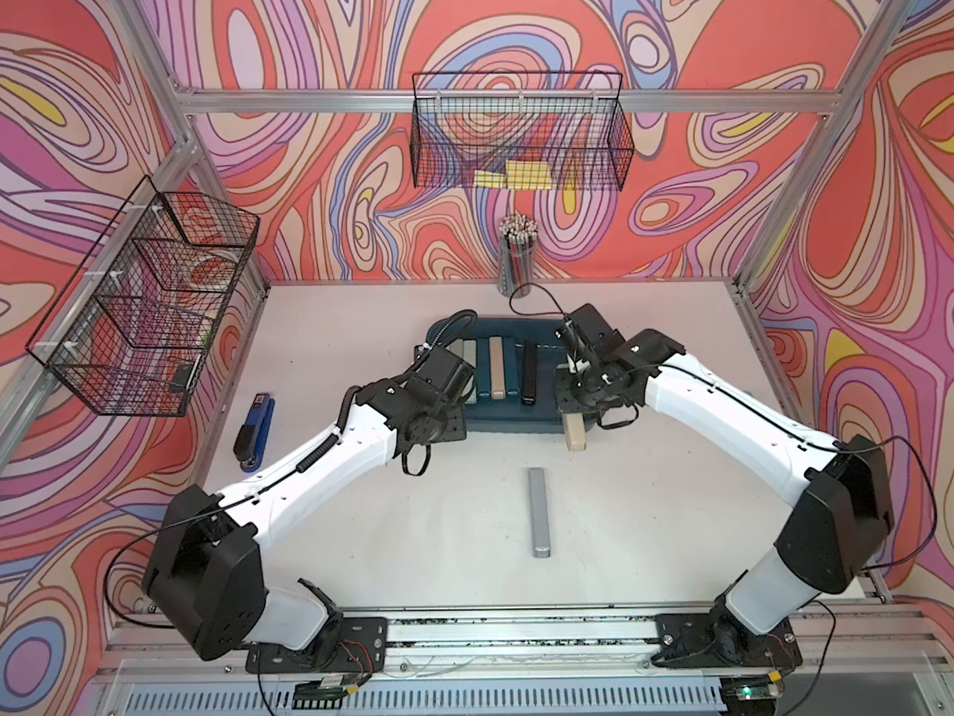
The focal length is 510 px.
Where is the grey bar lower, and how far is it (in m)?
(540, 524), 0.843 m
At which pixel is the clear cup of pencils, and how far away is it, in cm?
(517, 253), 109.3 cm
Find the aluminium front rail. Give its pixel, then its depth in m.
(443, 667), 0.739 m
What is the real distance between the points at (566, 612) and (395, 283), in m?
0.807
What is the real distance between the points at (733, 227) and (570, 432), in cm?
68.9
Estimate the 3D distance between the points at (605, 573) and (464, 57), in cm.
90.2
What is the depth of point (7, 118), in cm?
59.9
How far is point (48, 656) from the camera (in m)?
0.649
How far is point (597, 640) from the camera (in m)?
0.765
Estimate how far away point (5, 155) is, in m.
0.593
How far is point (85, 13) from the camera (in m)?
0.725
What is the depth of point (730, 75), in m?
0.911
